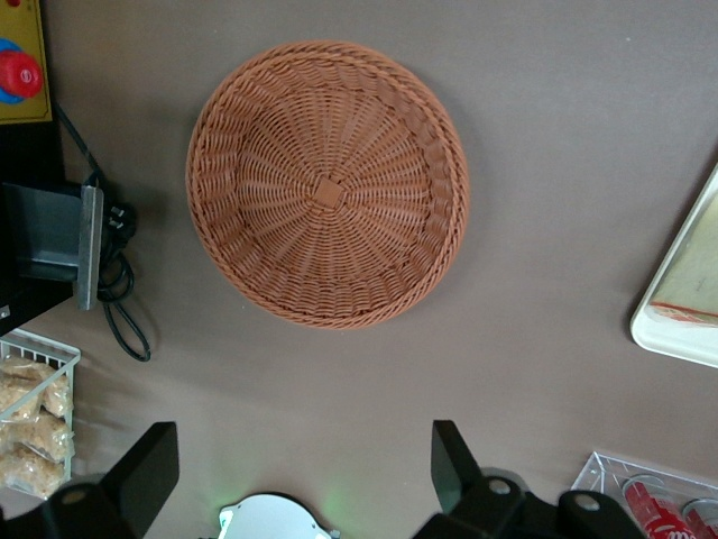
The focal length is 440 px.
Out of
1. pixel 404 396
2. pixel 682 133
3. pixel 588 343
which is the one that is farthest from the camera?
pixel 404 396

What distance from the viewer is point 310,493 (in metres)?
0.686

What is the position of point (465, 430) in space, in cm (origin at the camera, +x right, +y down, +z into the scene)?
(14.1, 21.3, 59.5)

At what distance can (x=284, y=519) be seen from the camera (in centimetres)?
69.1

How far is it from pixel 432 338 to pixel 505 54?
32.3 centimetres

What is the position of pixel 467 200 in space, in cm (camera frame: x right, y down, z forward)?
(10.0, -7.1, 41.5)

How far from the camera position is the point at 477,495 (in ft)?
0.344

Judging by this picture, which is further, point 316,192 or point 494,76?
point 316,192

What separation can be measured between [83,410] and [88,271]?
332 mm

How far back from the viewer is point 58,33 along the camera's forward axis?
0.468 metres

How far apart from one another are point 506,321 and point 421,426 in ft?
0.643

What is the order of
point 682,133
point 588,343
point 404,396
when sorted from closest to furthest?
point 682,133 → point 588,343 → point 404,396

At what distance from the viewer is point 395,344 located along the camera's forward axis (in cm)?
55.7

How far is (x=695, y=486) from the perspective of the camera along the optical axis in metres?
0.577

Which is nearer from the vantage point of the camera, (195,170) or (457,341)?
(195,170)

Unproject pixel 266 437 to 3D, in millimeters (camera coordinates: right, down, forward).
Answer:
(-144, 244, 654)

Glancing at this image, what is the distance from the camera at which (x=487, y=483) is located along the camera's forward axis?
0.362ft

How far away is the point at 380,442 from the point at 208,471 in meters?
0.296

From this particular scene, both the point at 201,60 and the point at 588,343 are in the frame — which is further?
the point at 588,343

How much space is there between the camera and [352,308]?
49.3cm

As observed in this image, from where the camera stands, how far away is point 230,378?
620mm

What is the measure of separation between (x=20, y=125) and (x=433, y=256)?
1.486 feet

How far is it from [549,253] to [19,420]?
0.749 metres
